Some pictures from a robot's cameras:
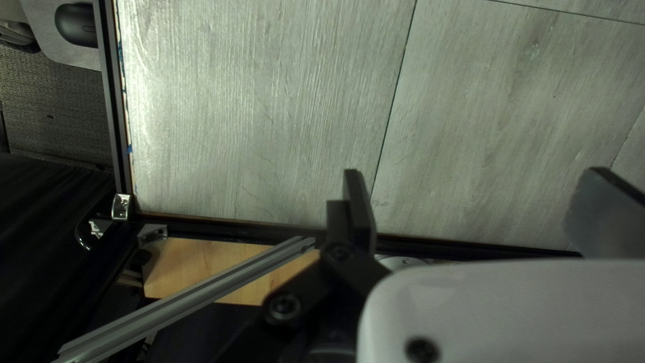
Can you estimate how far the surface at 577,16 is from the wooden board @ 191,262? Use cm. 56.8
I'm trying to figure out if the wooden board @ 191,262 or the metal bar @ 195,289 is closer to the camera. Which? metal bar
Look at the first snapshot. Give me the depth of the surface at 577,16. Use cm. 38.8
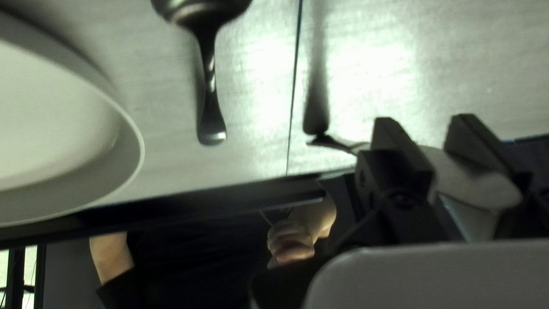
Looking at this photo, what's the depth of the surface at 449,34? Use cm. 24.5
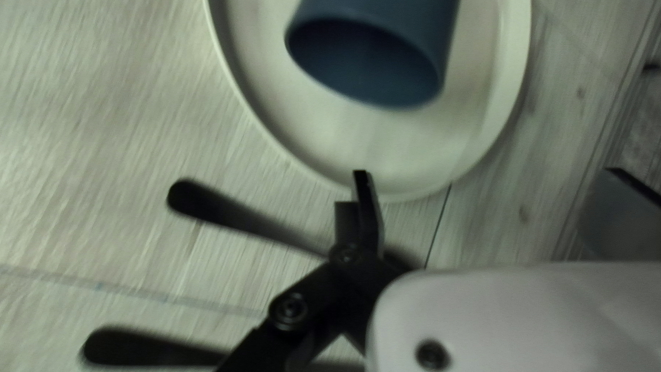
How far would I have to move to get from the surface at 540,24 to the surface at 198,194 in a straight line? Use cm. 32.5
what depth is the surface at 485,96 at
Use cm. 31.0
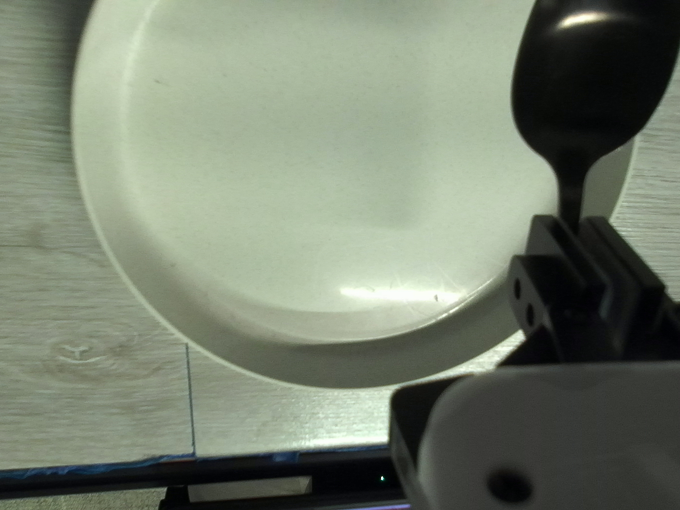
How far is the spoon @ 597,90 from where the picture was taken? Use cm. 13.6
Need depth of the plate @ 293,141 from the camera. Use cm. 24.2
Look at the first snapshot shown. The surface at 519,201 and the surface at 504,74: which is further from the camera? surface at 519,201
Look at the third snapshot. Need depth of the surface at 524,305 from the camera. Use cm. 7.5
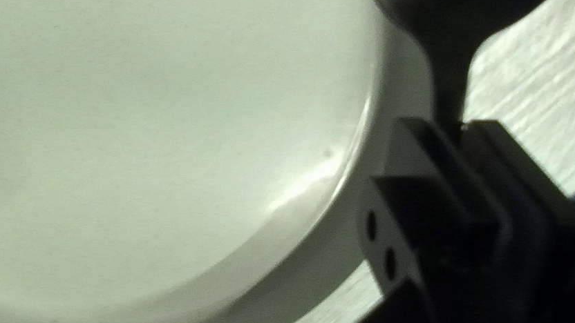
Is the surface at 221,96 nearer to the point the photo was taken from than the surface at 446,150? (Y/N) N
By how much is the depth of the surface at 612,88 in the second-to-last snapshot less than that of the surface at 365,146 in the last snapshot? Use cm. 20.9
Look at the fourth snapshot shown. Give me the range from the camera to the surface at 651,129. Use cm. 26.9
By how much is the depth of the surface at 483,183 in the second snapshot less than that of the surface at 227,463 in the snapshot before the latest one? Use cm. 18.4
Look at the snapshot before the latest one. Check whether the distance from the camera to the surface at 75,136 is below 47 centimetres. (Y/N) Y
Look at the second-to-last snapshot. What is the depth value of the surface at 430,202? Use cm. 26.7
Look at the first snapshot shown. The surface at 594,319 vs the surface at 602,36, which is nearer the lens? surface at 594,319
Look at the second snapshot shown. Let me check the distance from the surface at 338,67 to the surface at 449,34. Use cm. 6.3
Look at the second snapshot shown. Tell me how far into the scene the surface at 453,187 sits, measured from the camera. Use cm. 15.3
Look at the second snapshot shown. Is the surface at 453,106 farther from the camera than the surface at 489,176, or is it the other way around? surface at 453,106
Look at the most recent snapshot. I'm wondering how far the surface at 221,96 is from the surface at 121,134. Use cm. 4.5
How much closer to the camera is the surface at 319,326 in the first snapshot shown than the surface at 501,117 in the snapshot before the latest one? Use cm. 14.7
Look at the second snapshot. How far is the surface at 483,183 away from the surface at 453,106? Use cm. 21.7
